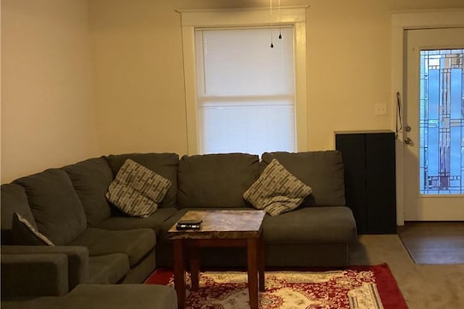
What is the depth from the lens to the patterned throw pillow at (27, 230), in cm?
263.9
